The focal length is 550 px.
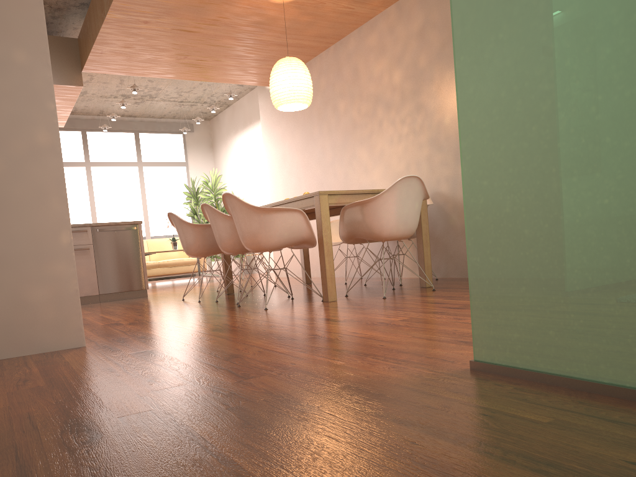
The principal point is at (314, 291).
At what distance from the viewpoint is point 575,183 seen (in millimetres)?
1310

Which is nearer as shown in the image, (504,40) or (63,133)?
(504,40)

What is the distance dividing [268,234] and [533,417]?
9.63ft

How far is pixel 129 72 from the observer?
6.87 metres

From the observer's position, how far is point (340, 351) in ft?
6.99

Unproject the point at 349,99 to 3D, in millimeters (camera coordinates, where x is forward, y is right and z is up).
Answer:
(6400, 414, 2250)

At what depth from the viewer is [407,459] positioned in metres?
1.02

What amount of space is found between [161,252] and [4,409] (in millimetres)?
7011

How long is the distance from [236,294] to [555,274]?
445 centimetres

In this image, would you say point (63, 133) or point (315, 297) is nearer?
point (315, 297)

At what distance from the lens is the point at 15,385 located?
203cm

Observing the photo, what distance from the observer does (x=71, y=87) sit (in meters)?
6.71

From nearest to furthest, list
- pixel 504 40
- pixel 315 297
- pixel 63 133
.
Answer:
pixel 504 40 < pixel 315 297 < pixel 63 133

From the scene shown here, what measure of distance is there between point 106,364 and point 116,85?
823 cm

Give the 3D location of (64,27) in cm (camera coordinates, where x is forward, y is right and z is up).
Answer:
(680, -309, 328)

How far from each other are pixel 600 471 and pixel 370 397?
0.64 m

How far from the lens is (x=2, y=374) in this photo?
2280 millimetres

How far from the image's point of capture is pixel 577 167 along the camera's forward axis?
4.27 feet

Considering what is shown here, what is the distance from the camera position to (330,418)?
1.31 meters

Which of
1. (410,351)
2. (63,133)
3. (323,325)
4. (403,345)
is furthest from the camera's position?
(63,133)

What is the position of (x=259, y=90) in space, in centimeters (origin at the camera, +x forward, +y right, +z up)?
(833, -82, 305)

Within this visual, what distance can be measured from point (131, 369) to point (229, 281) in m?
3.23

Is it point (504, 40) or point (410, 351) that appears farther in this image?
point (410, 351)
